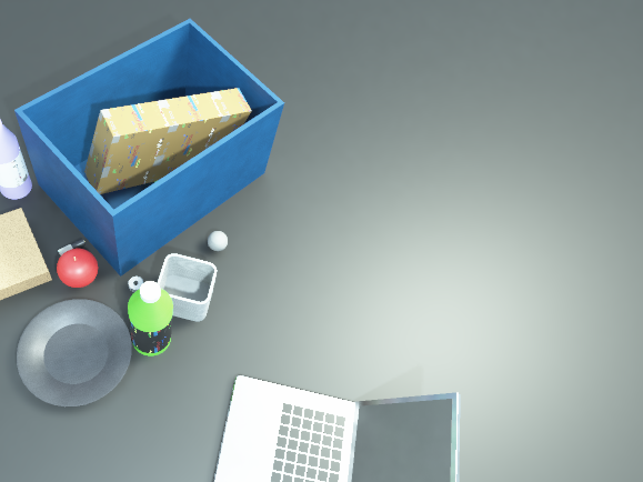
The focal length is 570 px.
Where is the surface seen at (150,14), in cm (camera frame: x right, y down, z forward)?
(-41.5, -55.0, 136.5)

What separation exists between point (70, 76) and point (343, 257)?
0.720m

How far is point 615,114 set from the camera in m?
1.581

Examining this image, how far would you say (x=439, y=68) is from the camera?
1.512 m

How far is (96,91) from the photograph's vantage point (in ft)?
3.299

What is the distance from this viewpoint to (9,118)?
113.2cm

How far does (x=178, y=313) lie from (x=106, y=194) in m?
0.295

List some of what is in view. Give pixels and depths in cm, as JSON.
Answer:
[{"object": "ball", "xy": [217, 241], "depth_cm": 107.8}, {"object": "bottle", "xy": [2, 153], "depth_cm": 93.5}]

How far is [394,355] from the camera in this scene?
110.0 cm

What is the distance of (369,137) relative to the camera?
4.413 ft

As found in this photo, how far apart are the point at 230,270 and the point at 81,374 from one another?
0.331 meters

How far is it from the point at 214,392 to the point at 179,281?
8.59 inches

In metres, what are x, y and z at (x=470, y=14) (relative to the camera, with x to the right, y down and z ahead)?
(0.402, -0.618, 1.645)

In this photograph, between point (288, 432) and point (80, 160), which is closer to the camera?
point (288, 432)

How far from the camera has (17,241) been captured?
0.973 m

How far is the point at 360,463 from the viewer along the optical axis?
0.955 m

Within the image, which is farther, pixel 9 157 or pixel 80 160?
pixel 80 160
